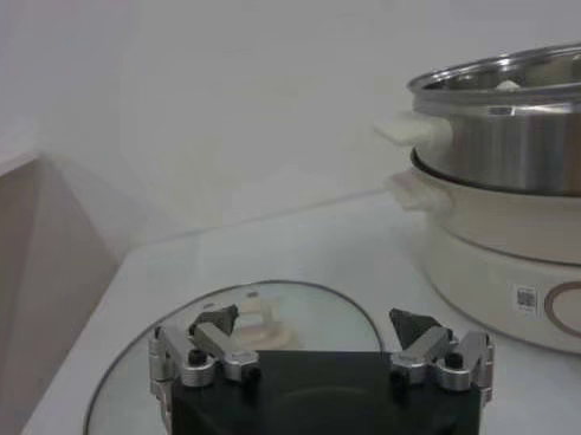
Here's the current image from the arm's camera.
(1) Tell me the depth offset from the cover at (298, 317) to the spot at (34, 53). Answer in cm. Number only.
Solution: 14.4
